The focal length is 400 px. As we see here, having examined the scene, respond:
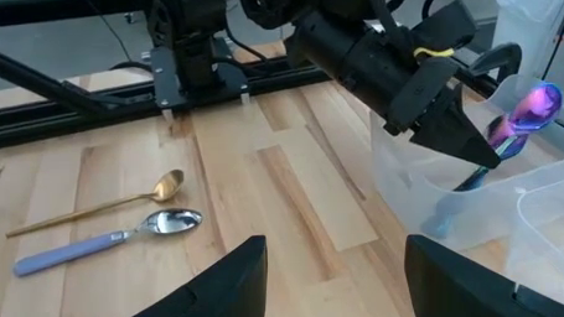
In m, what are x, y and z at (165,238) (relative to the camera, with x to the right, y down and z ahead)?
(-0.108, 0.075, 0.379)

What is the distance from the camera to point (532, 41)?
6.493 feet

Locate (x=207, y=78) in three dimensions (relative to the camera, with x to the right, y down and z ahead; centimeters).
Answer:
(-9.9, -10.7, 55.7)

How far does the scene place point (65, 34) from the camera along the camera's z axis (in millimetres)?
968

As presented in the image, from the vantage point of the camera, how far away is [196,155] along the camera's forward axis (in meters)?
0.482

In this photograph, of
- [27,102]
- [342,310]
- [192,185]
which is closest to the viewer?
[342,310]

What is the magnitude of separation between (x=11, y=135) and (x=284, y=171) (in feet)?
1.156

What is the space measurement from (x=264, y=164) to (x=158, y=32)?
0.720 feet

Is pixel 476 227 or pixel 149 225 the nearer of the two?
pixel 476 227

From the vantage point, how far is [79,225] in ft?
1.313

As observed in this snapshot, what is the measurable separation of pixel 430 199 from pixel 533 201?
7.4 centimetres

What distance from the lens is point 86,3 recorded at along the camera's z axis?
2.906 feet

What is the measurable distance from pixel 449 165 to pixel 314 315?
0.764ft

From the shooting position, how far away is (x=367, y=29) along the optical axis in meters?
0.345

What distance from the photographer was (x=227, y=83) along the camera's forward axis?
1.865 feet

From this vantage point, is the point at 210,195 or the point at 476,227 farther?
the point at 210,195

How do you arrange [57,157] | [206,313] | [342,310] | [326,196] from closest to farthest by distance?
[206,313] < [342,310] < [326,196] < [57,157]

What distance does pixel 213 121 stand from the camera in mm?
538

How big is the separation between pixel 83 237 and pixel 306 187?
0.221 m

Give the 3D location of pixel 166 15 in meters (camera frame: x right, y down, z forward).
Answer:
(-0.133, -0.165, 0.484)

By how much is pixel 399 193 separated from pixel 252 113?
10.16 inches

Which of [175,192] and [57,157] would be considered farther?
[57,157]

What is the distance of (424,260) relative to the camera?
91mm
